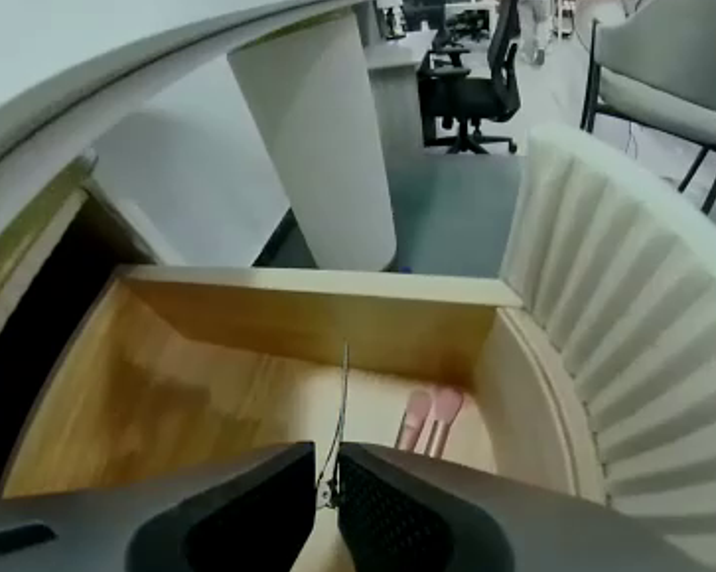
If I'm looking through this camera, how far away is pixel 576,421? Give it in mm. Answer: 89
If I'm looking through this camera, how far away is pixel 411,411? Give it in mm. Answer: 189
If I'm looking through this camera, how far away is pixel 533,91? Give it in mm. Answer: 2242
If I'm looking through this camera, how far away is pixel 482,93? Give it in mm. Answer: 1303
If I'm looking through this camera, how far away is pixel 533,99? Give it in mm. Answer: 2125
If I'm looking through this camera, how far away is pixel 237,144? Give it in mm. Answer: 859
